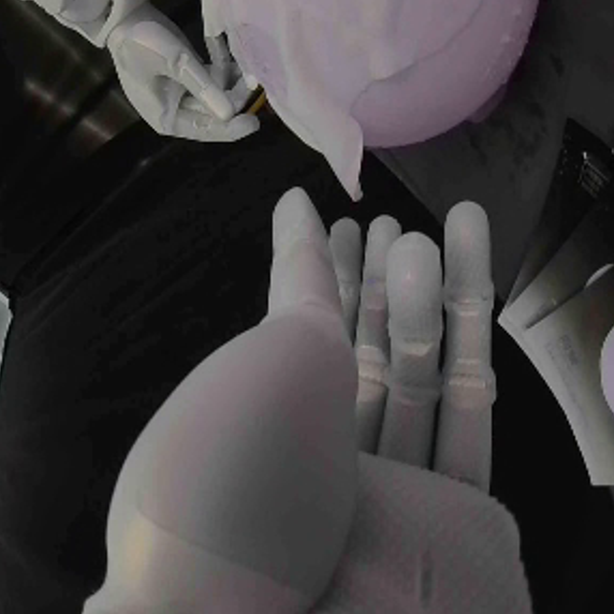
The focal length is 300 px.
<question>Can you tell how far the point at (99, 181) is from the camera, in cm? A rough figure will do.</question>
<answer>103 centimetres.</answer>
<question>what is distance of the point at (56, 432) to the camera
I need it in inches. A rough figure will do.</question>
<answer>27 inches.</answer>
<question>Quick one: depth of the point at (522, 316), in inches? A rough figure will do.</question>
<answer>8 inches.</answer>
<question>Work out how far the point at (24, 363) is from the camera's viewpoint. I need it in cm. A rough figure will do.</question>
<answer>85 centimetres.</answer>
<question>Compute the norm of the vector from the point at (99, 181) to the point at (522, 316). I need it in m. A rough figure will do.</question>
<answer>1.44 metres.</answer>
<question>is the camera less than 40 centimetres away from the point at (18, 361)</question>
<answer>No.</answer>
